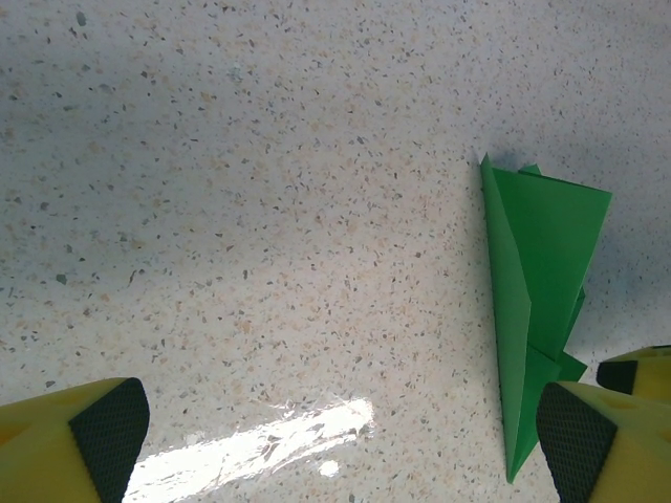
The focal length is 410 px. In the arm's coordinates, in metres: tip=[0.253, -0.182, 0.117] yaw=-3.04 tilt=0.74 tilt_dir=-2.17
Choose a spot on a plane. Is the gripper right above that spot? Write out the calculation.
Plane: pixel (535, 262)
Going straight down, the gripper lands at: (222, 339)
Gap right in the image ≈ 0.197 m
Gap up in the image ≈ 0.040 m
Image right, in the arm's axes = (cos(yaw), sin(yaw)) = (cos(-3.04), sin(-3.04)) = (-0.995, -0.101)
Image up, in the arm's axes = (-sin(yaw), cos(yaw)) = (0.101, -0.995)
Move = gap right × image right + gap up × image up = 0.197 × (-0.995, -0.101) + 0.040 × (0.101, -0.995) = (-0.192, -0.060) m
Target = tip + move = (0.253, -0.182) + (-0.192, -0.060) = (0.061, -0.242) m
Length of the move = √((-0.192)² + (-0.060)²) = 0.201 m
Lined up (within 0.02 m)? 0.201 ≥ 0.02, so no
